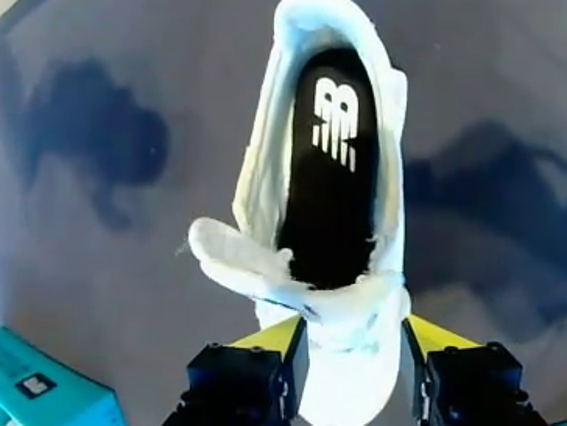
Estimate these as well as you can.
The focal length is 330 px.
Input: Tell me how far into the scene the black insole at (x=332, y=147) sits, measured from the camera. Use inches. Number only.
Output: 8.1
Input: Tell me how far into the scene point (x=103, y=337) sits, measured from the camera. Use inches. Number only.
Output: 13.2
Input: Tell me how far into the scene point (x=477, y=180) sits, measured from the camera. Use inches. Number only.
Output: 8.5
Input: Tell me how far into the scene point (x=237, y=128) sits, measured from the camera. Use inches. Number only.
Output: 10.5
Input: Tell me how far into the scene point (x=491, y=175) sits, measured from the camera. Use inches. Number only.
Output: 8.3
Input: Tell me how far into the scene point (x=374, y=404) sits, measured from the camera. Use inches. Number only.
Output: 7.6
